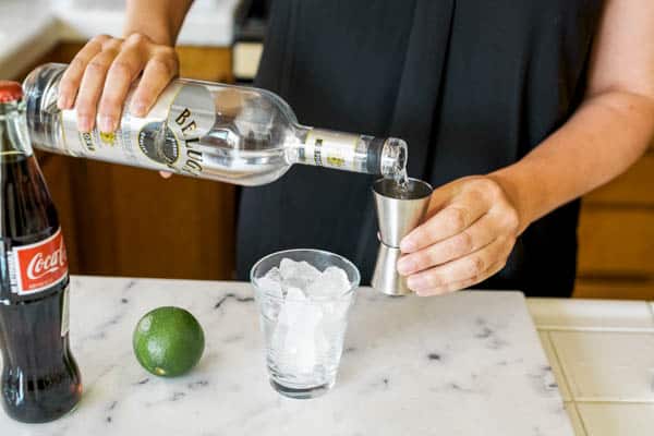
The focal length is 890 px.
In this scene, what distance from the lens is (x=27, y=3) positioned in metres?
1.96

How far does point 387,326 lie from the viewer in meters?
0.95

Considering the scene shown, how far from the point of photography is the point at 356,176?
122 cm

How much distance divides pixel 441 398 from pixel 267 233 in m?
0.51

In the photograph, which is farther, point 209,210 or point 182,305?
point 209,210

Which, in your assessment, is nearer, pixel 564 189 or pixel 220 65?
pixel 564 189

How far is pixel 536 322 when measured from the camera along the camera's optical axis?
100 cm

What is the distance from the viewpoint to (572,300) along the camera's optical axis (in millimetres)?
1046

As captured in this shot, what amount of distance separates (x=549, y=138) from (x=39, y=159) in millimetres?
1095

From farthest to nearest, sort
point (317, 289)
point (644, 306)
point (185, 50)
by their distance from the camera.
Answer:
point (185, 50), point (644, 306), point (317, 289)

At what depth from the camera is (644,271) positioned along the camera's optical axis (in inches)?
90.4

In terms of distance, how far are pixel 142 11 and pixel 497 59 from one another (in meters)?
0.46

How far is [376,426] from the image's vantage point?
2.61ft

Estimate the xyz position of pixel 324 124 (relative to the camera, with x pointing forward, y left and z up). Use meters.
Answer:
(1.21, 0.00, 0.13)

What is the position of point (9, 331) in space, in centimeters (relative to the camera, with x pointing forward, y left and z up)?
(77, 27, -10)

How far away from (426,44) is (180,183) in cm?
101

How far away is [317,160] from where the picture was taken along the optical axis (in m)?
0.84

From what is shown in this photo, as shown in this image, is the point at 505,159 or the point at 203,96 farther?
the point at 505,159

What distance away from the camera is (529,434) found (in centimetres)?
79

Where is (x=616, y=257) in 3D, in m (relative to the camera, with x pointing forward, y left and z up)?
(2.26, -0.74, -0.10)

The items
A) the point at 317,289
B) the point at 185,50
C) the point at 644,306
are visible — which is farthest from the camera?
the point at 185,50

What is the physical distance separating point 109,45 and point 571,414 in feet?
1.98

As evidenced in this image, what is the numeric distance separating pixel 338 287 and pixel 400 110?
400 mm
